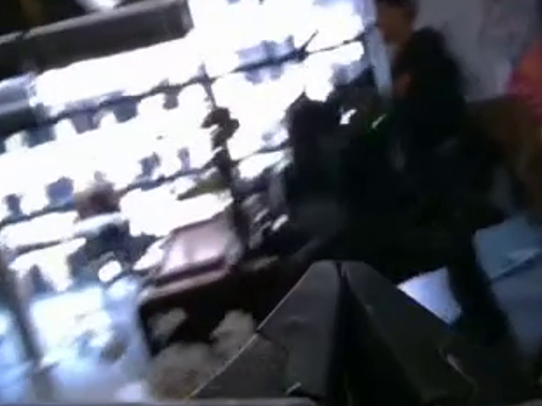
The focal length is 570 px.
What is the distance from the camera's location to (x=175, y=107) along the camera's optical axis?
13.430 feet

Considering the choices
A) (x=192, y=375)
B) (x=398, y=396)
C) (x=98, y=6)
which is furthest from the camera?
(x=98, y=6)

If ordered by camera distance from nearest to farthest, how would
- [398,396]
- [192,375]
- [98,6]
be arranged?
[398,396]
[192,375]
[98,6]

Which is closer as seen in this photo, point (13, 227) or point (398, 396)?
point (398, 396)

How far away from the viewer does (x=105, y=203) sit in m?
4.133

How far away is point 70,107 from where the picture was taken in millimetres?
4068

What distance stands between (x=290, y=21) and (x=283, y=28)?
0.234ft

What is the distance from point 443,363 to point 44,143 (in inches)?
171.84

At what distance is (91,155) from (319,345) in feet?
13.951

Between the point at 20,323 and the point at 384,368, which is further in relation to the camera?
the point at 20,323

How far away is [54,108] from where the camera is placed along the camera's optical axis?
4065 millimetres

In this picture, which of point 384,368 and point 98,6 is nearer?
point 384,368

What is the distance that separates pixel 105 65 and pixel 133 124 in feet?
1.527

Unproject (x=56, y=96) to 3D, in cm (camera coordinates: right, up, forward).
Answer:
(-153.7, 76.4, 406.7)

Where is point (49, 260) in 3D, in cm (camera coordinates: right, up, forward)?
(-161.0, -41.7, 415.1)

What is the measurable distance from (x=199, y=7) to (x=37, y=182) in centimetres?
171.8

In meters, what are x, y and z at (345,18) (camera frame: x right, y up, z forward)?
(0.546, 1.345, 4.063)

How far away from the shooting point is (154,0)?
13.202 feet

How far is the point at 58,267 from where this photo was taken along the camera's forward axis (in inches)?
163.71

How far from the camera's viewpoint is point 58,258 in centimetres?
415.4

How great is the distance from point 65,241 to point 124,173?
2.156ft

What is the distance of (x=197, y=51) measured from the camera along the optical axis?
4.073 meters

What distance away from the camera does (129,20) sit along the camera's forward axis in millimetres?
4036
